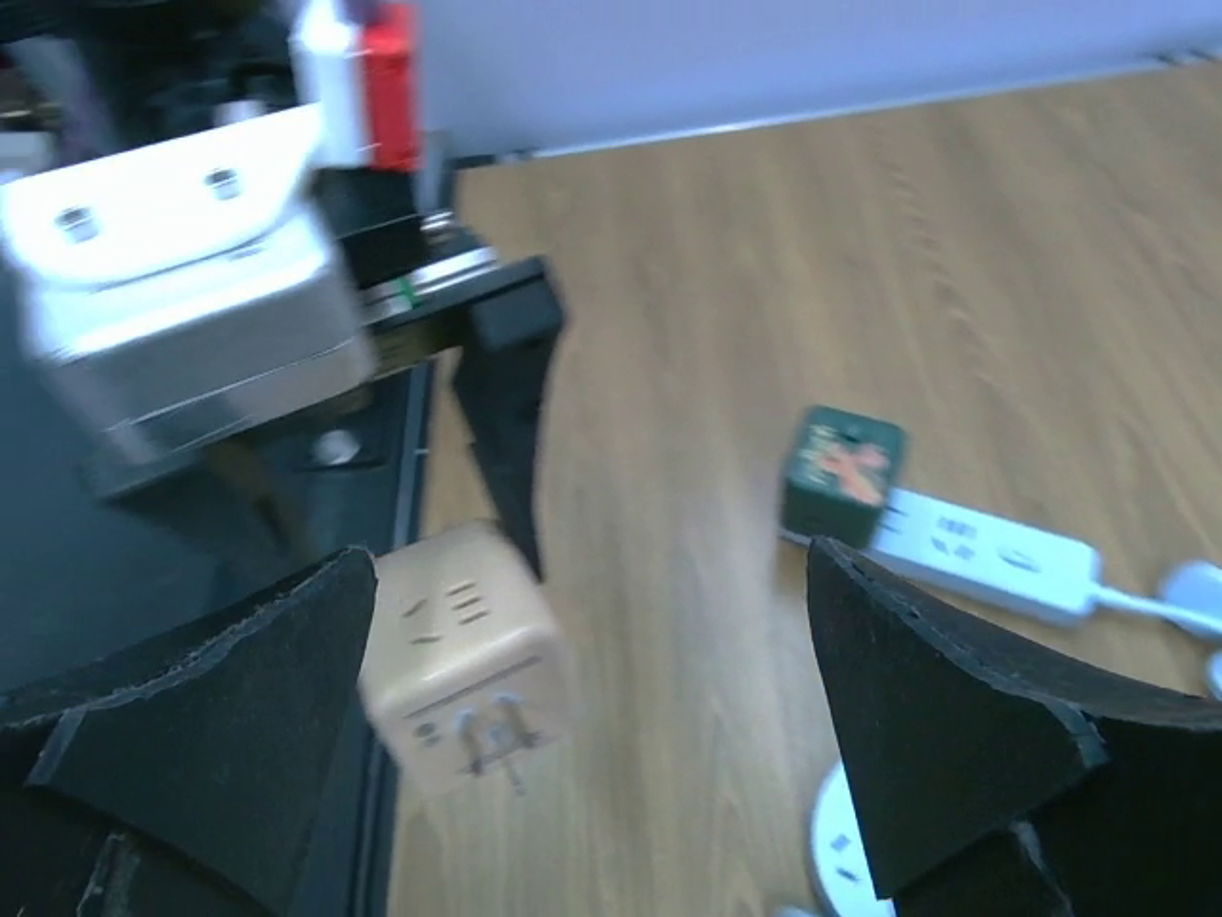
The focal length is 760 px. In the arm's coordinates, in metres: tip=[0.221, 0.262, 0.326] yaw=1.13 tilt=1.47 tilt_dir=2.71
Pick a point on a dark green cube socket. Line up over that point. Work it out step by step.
Dark green cube socket: at (846, 459)
Going straight down, the gripper lands at: (666, 821)
Offset right in the image ≈ 0.109 m
Offset up in the image ≈ 0.159 m
Image right, in the arm's axes = (cos(yaw), sin(yaw)) = (cos(1.13), sin(1.13)) = (0.427, 0.904)
Image up, in the arm's axes = (-sin(yaw), cos(yaw)) = (-0.904, 0.427)
Move = offset right × image right + offset up × image up = 0.109 × (0.427, 0.904) + 0.159 × (-0.904, 0.427) = (-0.097, 0.166) m
New position = tip + move = (0.221, 0.262) + (-0.097, 0.166) = (0.124, 0.428) m
Distance to move = √((-0.097)² + 0.166²) = 0.192 m
Already lined up (within 0.02 m)? 0.192 ≥ 0.02, so no
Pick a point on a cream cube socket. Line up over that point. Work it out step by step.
Cream cube socket: at (468, 679)
Going straight down, the gripper lands at: (666, 821)
Offset right in the image ≈ -0.044 m
Offset up in the image ≈ 0.001 m
Image right, in the arm's axes = (cos(yaw), sin(yaw)) = (cos(1.13), sin(1.13)) = (0.427, 0.904)
Image up, in the arm's axes = (-sin(yaw), cos(yaw)) = (-0.904, 0.427)
Move = offset right × image right + offset up × image up = -0.044 × (0.427, 0.904) + 0.001 × (-0.904, 0.427) = (-0.020, -0.039) m
New position = tip + move = (0.221, 0.262) + (-0.020, -0.039) = (0.201, 0.223) m
Distance to move = √((-0.020)² + (-0.039)²) = 0.044 m
Already lined up (within 0.02 m)? 0.044 ≥ 0.02, so no
